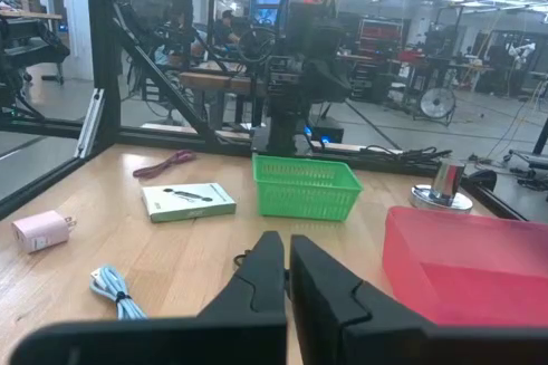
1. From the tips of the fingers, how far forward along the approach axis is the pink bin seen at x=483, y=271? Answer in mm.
About 284 millimetres, forward only.
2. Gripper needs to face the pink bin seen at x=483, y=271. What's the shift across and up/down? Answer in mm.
265 millimetres right and 183 millimetres down should do it.
